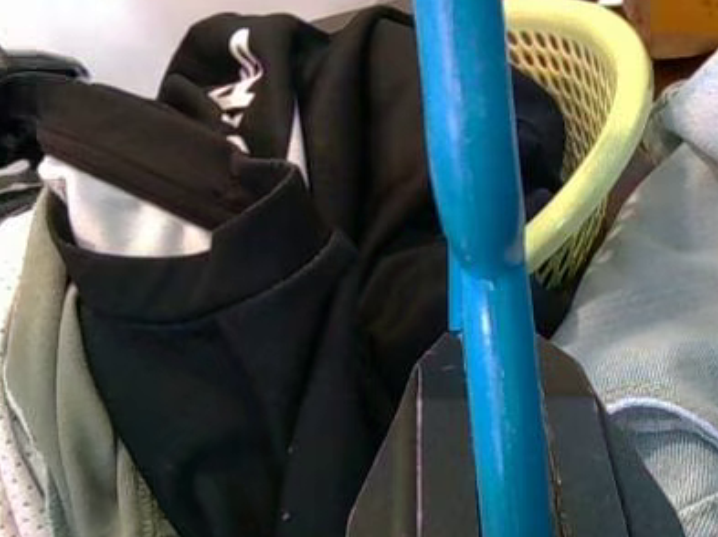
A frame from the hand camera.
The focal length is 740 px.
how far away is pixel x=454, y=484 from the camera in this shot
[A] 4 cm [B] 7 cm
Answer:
[B]
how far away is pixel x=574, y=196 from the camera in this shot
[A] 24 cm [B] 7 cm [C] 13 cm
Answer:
[A]
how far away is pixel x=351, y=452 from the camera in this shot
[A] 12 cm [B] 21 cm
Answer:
[B]
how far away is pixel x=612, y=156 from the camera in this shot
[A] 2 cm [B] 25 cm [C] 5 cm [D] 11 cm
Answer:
[B]
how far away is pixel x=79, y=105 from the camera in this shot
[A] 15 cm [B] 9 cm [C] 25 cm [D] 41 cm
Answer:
[C]
